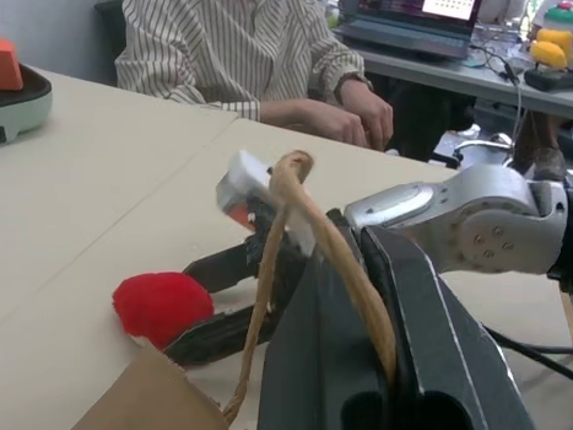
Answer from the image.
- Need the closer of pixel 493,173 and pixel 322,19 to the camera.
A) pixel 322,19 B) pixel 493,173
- B) pixel 493,173
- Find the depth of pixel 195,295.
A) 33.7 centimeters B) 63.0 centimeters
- A) 33.7 centimeters
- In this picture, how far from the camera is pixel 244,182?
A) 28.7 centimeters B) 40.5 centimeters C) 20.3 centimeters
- A) 28.7 centimeters
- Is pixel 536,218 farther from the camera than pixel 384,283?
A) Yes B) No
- A) Yes
